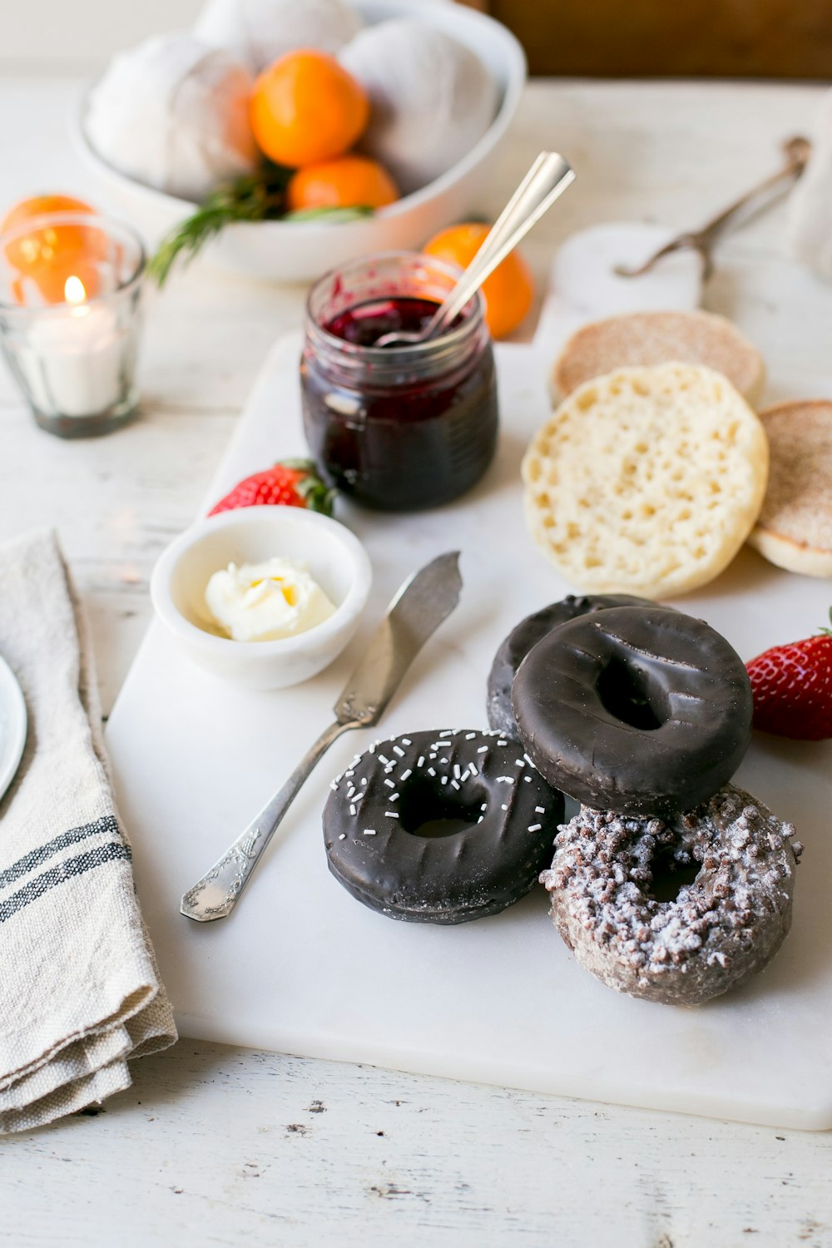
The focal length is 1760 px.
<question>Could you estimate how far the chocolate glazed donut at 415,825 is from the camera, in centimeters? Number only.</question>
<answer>56.0</answer>
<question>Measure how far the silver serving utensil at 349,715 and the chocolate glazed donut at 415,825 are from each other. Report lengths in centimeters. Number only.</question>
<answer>5.4</answer>
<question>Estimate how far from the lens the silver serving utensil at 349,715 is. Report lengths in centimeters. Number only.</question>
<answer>59.6</answer>
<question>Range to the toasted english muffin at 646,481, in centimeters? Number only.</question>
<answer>65.3</answer>
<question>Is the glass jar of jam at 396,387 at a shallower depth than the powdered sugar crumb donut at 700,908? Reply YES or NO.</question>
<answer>NO</answer>
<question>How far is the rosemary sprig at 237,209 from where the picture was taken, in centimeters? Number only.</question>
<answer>76.1</answer>
